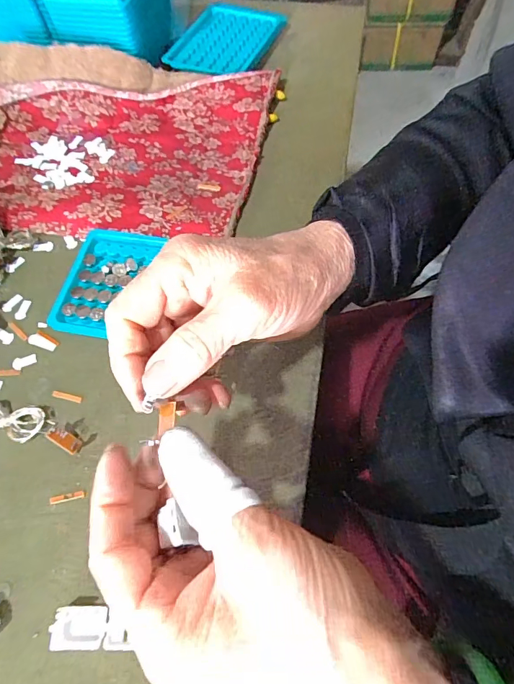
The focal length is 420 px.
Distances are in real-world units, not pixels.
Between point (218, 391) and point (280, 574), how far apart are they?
0.088 m

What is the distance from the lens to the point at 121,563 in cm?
16.4

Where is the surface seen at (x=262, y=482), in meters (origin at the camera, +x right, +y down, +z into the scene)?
(0.002, 0.087, 0.272)

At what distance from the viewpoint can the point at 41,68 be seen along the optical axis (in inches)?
15.03

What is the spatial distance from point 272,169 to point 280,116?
0.172 feet

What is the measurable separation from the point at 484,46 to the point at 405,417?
1.576 m

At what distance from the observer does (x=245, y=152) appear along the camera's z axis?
38.7cm

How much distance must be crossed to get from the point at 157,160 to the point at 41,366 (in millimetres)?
219

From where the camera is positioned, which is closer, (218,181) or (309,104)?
(218,181)

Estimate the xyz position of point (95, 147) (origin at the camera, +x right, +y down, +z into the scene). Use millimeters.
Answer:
(-160, -193, 391)

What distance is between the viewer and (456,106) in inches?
11.11

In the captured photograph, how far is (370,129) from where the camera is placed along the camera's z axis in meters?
1.462

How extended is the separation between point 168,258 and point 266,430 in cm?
14.6

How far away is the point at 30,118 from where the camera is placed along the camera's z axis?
395 mm

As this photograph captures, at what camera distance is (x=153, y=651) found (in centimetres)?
15.1

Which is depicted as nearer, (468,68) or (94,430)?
(94,430)

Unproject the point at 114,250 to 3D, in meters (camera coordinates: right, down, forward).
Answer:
(-0.119, -0.077, 0.337)

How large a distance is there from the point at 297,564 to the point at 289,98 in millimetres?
441

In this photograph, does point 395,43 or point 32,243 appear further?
point 395,43

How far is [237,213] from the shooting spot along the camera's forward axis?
354 mm

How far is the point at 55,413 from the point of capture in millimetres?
288

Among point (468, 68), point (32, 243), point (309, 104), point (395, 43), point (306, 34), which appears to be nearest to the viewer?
point (32, 243)

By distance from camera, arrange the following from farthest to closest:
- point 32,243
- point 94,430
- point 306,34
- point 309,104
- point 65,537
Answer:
point 306,34 → point 309,104 → point 32,243 → point 94,430 → point 65,537
